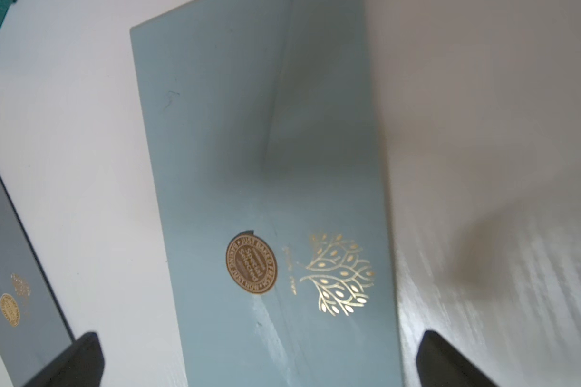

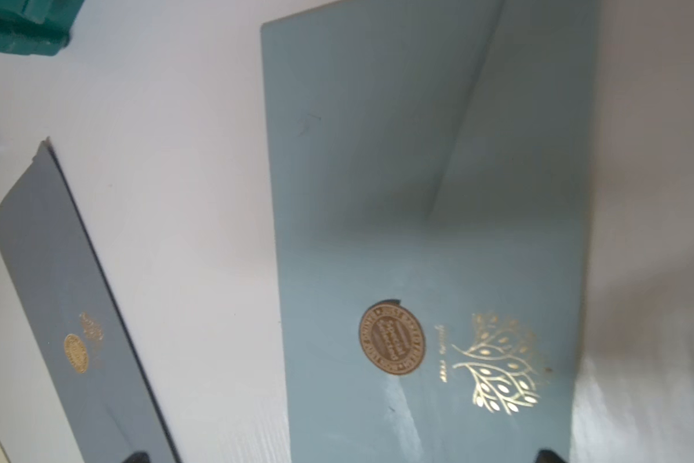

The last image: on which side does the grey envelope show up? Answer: left
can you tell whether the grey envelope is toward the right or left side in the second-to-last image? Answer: left
